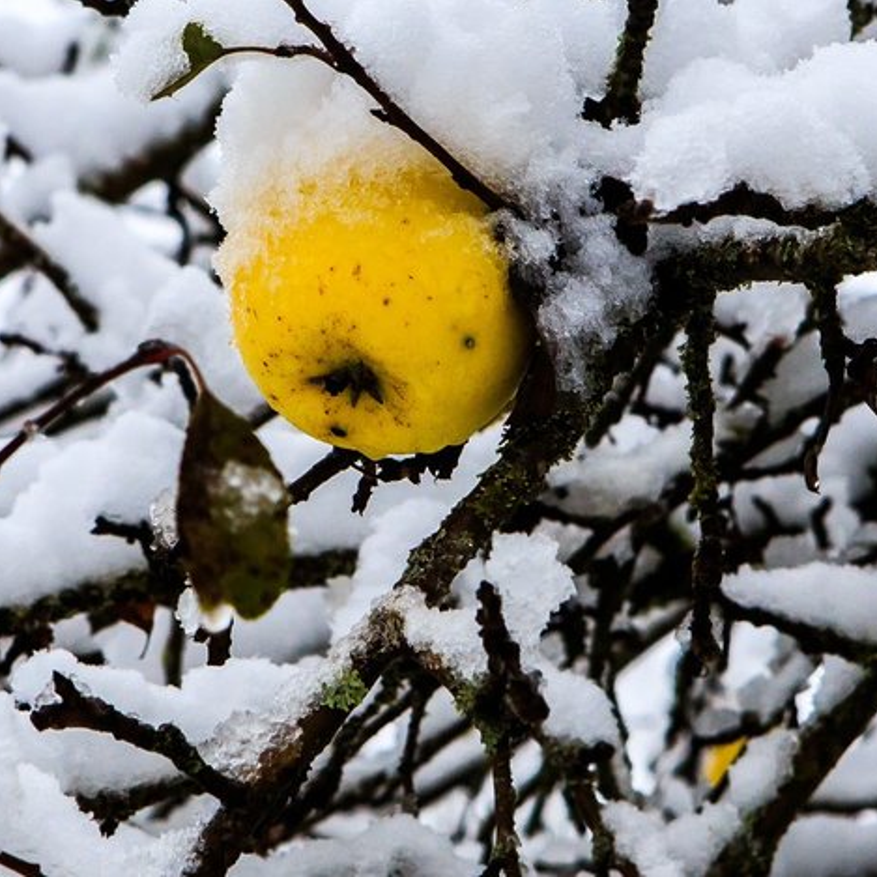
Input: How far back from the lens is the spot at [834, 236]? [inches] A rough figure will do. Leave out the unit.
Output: 22
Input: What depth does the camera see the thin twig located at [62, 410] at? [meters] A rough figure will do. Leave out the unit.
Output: 0.50
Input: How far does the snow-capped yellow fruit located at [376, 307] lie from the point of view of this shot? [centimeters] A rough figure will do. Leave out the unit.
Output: 53
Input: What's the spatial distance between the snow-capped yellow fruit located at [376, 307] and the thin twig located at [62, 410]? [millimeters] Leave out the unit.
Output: 77
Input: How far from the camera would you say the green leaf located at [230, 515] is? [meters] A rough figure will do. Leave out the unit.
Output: 0.47
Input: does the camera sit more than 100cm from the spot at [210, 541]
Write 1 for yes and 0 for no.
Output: 0
